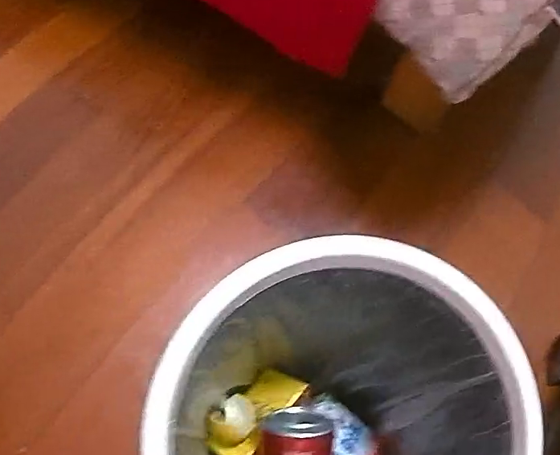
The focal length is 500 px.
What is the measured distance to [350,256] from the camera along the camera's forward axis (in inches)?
11.75

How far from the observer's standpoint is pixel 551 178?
74.2 centimetres

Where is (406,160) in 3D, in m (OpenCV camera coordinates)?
(0.180, -0.102, 0.692)

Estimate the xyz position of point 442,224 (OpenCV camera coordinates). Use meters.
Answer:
(0.222, -0.012, 0.653)

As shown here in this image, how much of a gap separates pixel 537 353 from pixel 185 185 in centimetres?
51.8

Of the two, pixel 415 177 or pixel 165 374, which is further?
pixel 415 177

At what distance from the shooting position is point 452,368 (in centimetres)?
33.1

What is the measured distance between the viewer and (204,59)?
0.722 metres

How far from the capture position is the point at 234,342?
329 mm

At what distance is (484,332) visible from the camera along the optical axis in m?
0.296

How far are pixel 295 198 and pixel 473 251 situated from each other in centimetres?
25.4

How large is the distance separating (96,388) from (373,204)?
16.29 inches

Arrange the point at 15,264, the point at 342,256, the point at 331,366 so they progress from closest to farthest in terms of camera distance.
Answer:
the point at 342,256
the point at 331,366
the point at 15,264

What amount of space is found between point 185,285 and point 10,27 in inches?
22.82

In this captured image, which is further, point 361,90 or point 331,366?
point 361,90

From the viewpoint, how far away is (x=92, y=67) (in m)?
0.690

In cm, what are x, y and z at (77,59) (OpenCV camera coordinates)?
(-30.0, -27.8, 69.5)

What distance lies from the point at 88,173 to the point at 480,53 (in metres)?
0.486

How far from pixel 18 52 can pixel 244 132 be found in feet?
1.327

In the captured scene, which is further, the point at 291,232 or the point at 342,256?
the point at 291,232

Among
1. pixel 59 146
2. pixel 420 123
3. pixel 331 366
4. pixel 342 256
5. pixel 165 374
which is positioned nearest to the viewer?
pixel 165 374

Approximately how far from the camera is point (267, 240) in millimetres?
598

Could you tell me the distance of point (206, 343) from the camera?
0.902 ft
